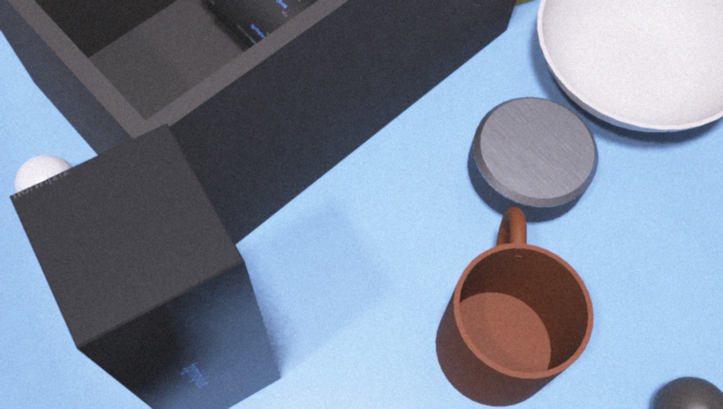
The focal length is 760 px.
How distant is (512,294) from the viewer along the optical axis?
0.492m

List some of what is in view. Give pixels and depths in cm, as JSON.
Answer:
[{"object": "box", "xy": [150, 276], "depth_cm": 27.9}, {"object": "mug", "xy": [512, 319], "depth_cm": 48.9}, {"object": "can", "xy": [532, 158], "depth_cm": 50.4}, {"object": "bowl", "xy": [638, 60], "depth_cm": 57.9}]

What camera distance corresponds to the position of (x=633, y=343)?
489 millimetres

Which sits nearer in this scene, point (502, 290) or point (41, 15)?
point (41, 15)

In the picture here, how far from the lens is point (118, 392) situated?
0.466 metres

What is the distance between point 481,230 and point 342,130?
11.8 centimetres

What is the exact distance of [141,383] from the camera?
13.23 inches

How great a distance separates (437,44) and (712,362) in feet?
0.899

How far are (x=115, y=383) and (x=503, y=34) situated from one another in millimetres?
379

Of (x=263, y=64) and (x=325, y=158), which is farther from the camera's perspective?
(x=325, y=158)

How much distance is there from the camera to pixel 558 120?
1.698 feet

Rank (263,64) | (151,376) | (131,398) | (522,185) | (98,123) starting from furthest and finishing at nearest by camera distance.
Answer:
(522,185)
(131,398)
(98,123)
(263,64)
(151,376)

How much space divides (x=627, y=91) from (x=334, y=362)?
0.298 m

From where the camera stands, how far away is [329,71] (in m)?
0.427

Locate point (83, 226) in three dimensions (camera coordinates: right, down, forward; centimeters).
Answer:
(-10.5, 0.8, 28.6)

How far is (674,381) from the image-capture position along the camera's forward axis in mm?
451

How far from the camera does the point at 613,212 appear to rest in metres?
0.528

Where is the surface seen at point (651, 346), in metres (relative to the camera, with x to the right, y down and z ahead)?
(0.188, 0.092, 0.489)
